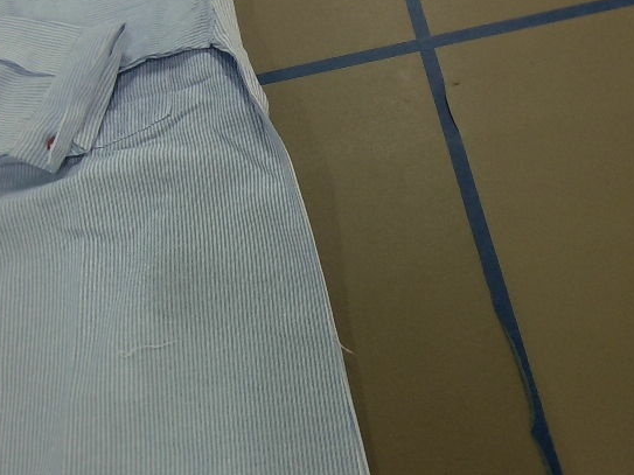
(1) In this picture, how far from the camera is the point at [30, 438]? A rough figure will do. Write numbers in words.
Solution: thirty centimetres
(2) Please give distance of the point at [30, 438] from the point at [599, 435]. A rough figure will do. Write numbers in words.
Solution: thirty centimetres
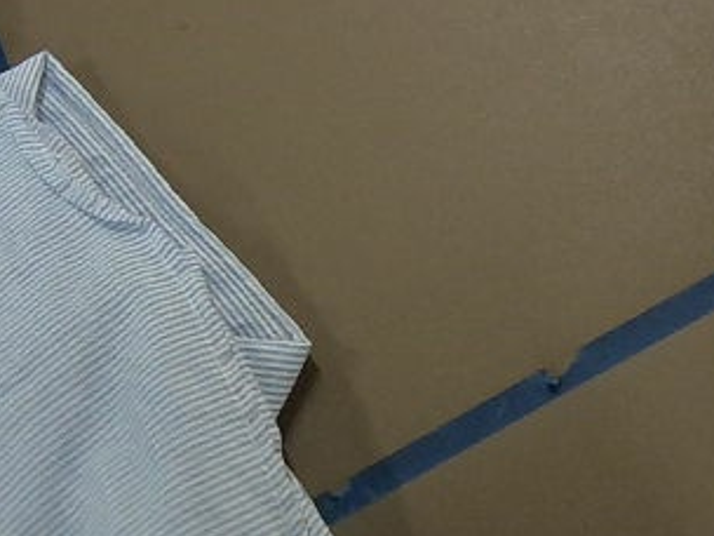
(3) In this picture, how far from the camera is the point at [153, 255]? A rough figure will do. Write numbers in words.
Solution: thirty-five centimetres
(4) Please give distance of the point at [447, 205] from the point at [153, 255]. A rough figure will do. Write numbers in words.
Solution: ten centimetres
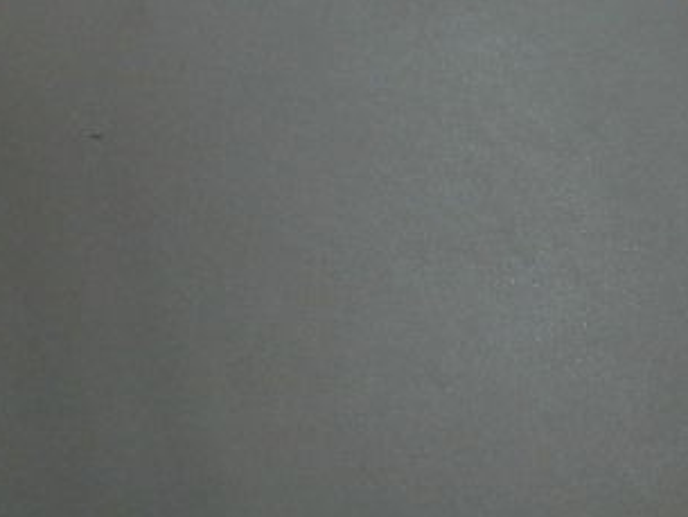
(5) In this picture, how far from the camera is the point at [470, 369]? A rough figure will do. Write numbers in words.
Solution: thirty centimetres
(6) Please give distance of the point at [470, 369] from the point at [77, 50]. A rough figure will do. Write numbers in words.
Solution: eighteen centimetres
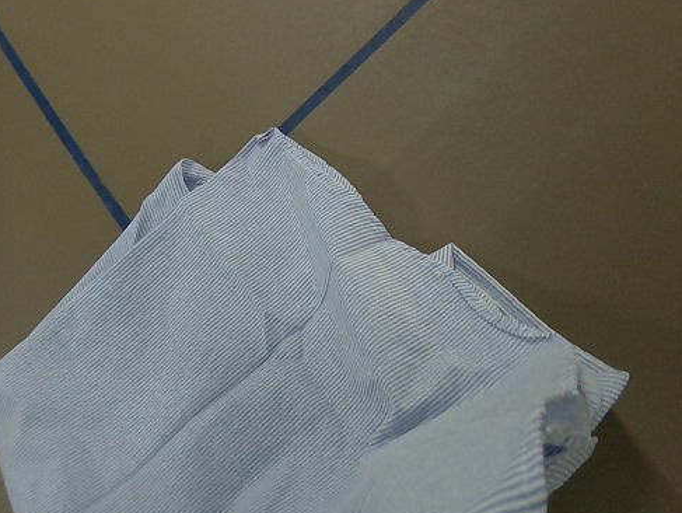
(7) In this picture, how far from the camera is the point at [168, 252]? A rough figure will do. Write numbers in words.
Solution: forty-seven centimetres
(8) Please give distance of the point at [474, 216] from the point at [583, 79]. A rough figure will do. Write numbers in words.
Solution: eleven centimetres
